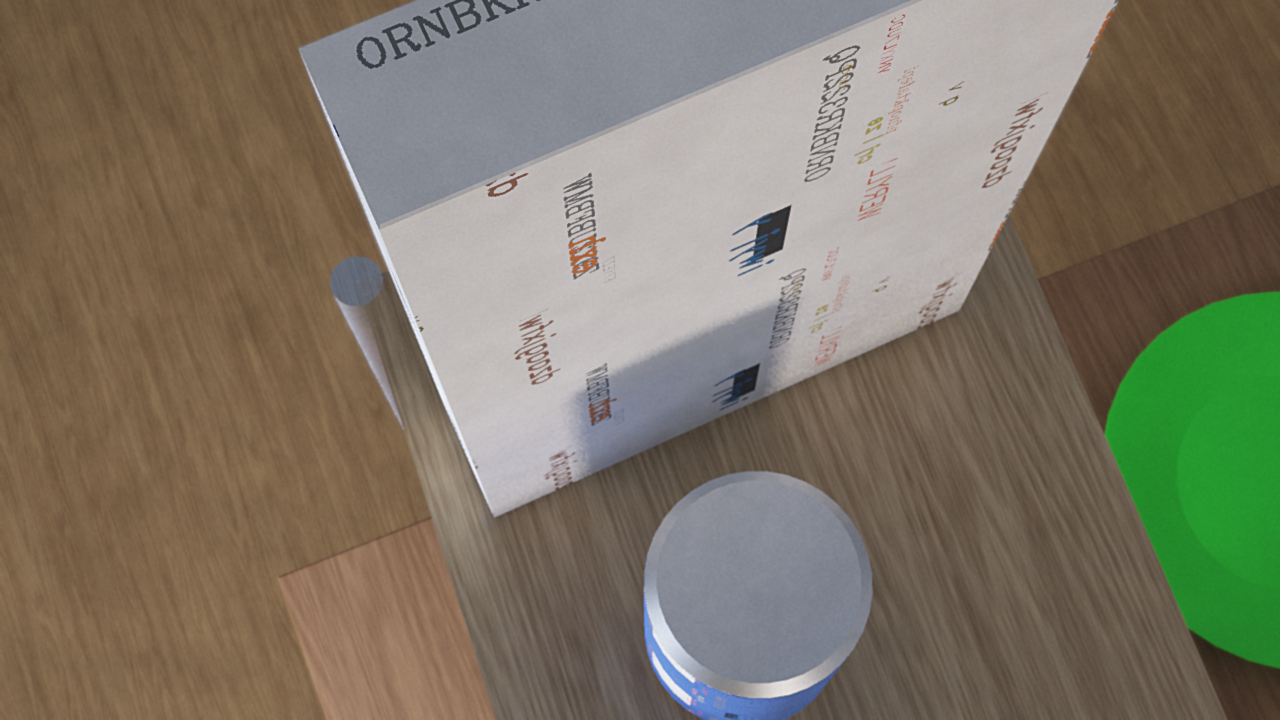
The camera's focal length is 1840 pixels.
In this image, is the box near (680,196) over 90 centimeters away from the camera? Answer yes or no.
no
Where along the depth axis is the spot at (1179,480), counting from the camera?
about 126 centimeters
Guess how far the can near (754,596) is from the lens.
about 59 centimeters
camera to the spot at (1201,189) distance pls
about 224 centimeters
Quick one: depth of the spot at (296,715)?
about 207 centimeters
